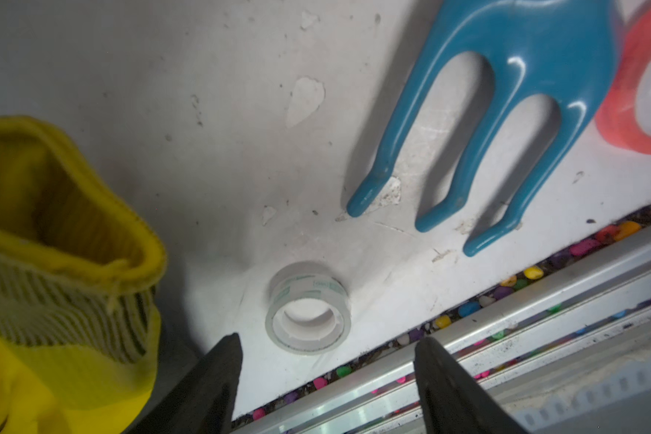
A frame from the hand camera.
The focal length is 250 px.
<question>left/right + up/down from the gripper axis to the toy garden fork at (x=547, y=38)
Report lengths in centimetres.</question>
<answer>6.4 centimetres right; 9.7 centimetres up</answer>
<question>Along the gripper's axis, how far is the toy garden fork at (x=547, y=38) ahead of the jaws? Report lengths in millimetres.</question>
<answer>25 millimetres</answer>
